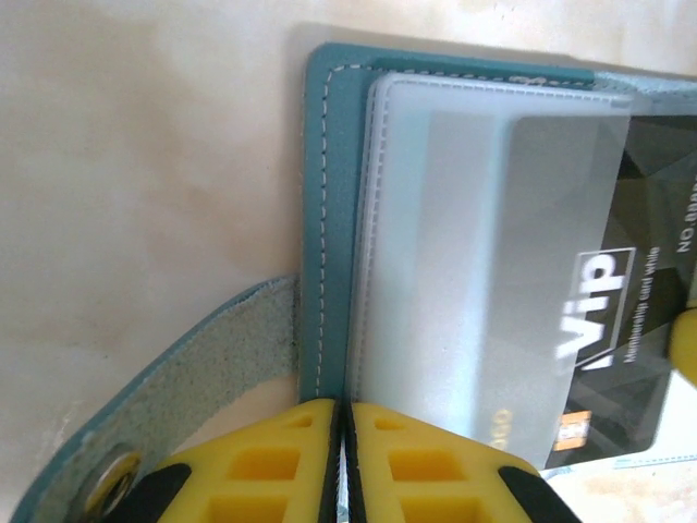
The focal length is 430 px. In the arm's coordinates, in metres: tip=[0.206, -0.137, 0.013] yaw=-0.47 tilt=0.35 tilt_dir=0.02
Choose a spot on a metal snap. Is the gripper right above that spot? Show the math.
Metal snap: pixel (110, 483)
Spot straight below the gripper: (339, 411)
Gap right in the image: about -0.039 m
Gap up in the image: about 0.016 m (measured parallel to the ground, though from here the point appears below the landing spot)
Image right, in the arm's axes = (cos(yaw), sin(yaw)) = (cos(-0.47), sin(-0.47)) = (0.892, -0.453)
Image up, in the arm's axes = (-sin(yaw), cos(yaw)) = (0.453, 0.892)
Move = gap right * image right + gap up * image up = -0.039 * (0.892, -0.453) + 0.016 * (0.453, 0.892) = (-0.028, 0.032) m
New position = tip + move = (0.206, -0.137) + (-0.028, 0.032) = (0.178, -0.105) m
Distance to move = sqrt((-0.028)^2 + 0.032^2) = 0.043 m
Lined up (within 0.02 m)? 0.043 >= 0.02, so no
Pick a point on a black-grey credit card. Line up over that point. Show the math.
Black-grey credit card: pixel (610, 316)
Spot straight below the gripper: (339, 411)
Gap right in the image: about 0.062 m
Gap up in the image: about 0.021 m
Image right, in the arm's axes = (cos(yaw), sin(yaw)) = (cos(-0.47), sin(-0.47)) = (0.892, -0.453)
Image up, in the arm's axes = (-sin(yaw), cos(yaw)) = (0.453, 0.892)
Move = gap right * image right + gap up * image up = 0.062 * (0.892, -0.453) + 0.021 * (0.453, 0.892) = (0.065, -0.009) m
New position = tip + move = (0.206, -0.137) + (0.065, -0.009) = (0.271, -0.146) m
Distance to move = sqrt(0.065^2 + (-0.009)^2) = 0.066 m
Lined up to begin with (within 0.02 m)? 0.066 >= 0.02, so no
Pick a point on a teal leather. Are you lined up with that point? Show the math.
Teal leather: pixel (327, 217)
Spot straight below the gripper: (339, 411)
Gap right in the image: about -0.004 m
Gap up in the image: about 0.046 m
Image right, in the arm's axes = (cos(yaw), sin(yaw)) = (cos(-0.47), sin(-0.47)) = (0.892, -0.453)
Image up, in the arm's axes = (-sin(yaw), cos(yaw)) = (0.453, 0.892)
Move = gap right * image right + gap up * image up = -0.004 * (0.892, -0.453) + 0.046 * (0.453, 0.892) = (0.017, 0.043) m
New position = tip + move = (0.206, -0.137) + (0.017, 0.043) = (0.223, -0.094) m
Distance to move = sqrt(0.017^2 + 0.043^2) = 0.046 m
Lined up (within 0.02 m)? 0.046 >= 0.02, so no
